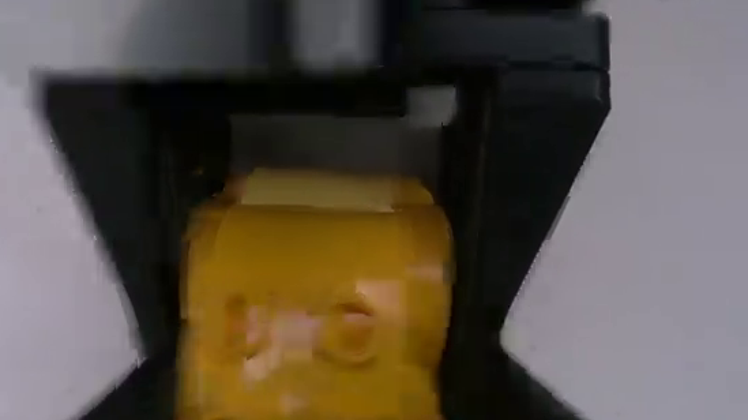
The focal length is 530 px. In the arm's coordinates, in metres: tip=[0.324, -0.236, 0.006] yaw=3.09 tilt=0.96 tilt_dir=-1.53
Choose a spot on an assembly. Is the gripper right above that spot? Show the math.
Assembly: pixel (312, 332)
Where the gripper would land: (326, 351)
Error right in the image ≈ 0.000 m
Error up in the image ≈ 0.000 m
Image right, in the arm's axes = (cos(yaw), sin(yaw)) = (cos(3.09), sin(3.09)) = (-0.999, 0.052)
Image up, in the arm's axes = (-sin(yaw), cos(yaw)) = (-0.052, -0.999)
Move = error right × image right + error up × image up = 0.000 × (-0.999, 0.052) + 0.000 × (-0.052, -0.999) = (0.000, 0.000) m
Goal = tip + move = (0.324, -0.236) + (0.000, 0.000) = (0.324, -0.236) m
Length of the move = √(0.000² + 0.000²) = 0.000 m
Lined up (within 0.02 m)? 0.000 < 0.02, so yes
